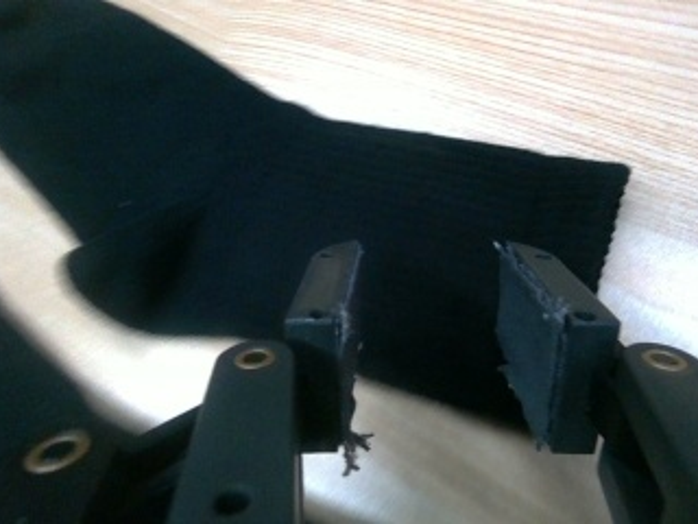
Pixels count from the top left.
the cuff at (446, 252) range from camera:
5 inches
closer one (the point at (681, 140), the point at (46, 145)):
the point at (681, 140)
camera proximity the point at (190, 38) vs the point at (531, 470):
the point at (531, 470)
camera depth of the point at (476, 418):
4 inches
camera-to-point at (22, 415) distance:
5 inches
